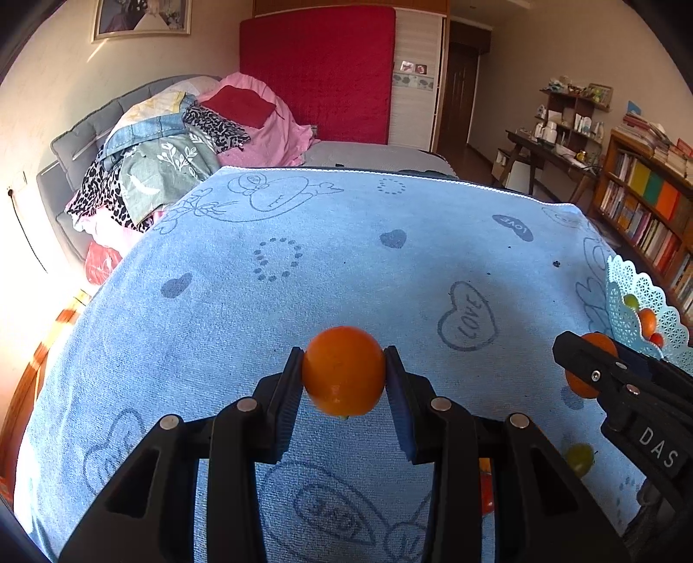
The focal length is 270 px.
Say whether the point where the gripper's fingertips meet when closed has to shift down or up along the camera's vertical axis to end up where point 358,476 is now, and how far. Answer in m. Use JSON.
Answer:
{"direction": "down", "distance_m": 0.075}

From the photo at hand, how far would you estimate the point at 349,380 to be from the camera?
0.332 feet

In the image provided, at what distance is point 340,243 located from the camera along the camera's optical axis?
281mm

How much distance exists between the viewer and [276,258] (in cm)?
26.0

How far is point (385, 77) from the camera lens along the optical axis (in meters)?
2.177

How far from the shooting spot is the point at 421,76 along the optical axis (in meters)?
2.339

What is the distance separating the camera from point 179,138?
28.88 inches

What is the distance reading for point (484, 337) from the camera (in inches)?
7.91

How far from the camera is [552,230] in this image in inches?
13.66

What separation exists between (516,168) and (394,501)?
2.975 metres

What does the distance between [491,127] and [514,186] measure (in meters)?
1.855

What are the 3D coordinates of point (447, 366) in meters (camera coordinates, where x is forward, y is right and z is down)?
(0.181, 0.077, 0.059)

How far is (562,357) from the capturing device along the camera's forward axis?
10.4 cm

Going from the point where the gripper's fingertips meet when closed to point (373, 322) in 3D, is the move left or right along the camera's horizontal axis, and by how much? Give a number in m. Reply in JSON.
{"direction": "right", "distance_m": 0.023}

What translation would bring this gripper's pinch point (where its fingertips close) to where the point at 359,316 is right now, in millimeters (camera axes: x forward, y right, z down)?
(82, 13, -10)

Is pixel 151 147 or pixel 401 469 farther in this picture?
pixel 151 147

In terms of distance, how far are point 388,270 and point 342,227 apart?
83 mm

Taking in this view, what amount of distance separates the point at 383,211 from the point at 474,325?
0.634ft

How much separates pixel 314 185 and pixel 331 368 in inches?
13.69

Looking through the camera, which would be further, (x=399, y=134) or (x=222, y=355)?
(x=399, y=134)

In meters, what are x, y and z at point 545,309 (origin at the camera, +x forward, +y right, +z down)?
(0.224, 0.214, 0.025)

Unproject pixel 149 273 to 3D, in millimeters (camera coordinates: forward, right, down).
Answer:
(231, -209, -13)

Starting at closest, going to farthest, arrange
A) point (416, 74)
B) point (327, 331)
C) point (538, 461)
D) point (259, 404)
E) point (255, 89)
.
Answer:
point (538, 461)
point (259, 404)
point (327, 331)
point (255, 89)
point (416, 74)

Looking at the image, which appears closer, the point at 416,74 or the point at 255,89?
the point at 255,89

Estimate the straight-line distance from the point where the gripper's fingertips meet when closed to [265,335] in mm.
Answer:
85

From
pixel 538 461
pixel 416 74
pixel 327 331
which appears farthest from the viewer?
pixel 416 74

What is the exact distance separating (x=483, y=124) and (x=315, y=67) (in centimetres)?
308.3
